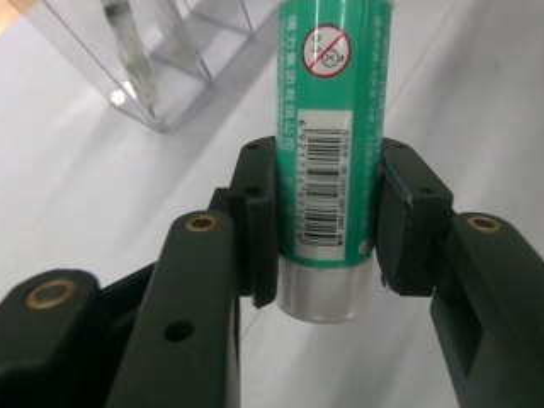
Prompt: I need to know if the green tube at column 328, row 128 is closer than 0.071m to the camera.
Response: no

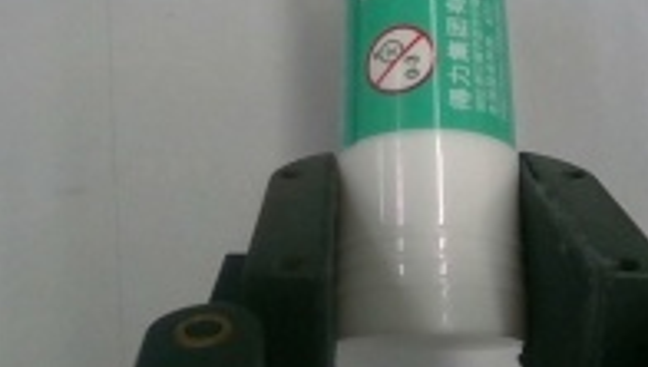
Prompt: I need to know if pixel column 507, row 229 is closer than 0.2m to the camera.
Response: yes

